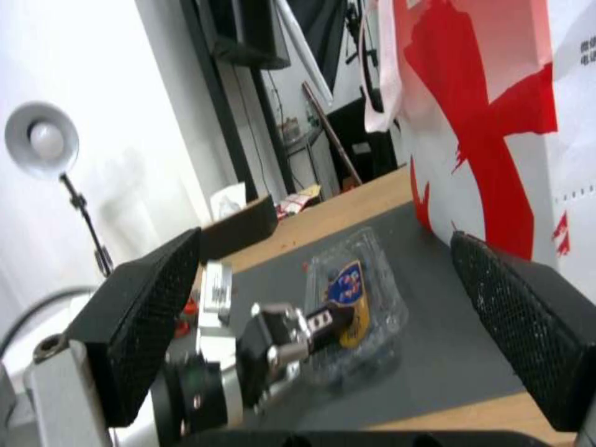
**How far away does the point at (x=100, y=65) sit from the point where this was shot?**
~34.3 inches

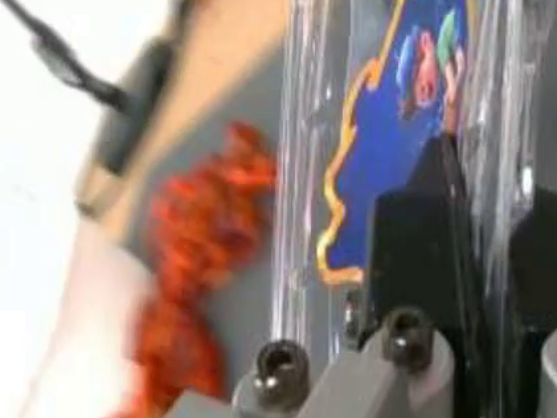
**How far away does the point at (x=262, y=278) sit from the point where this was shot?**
~17.5 inches

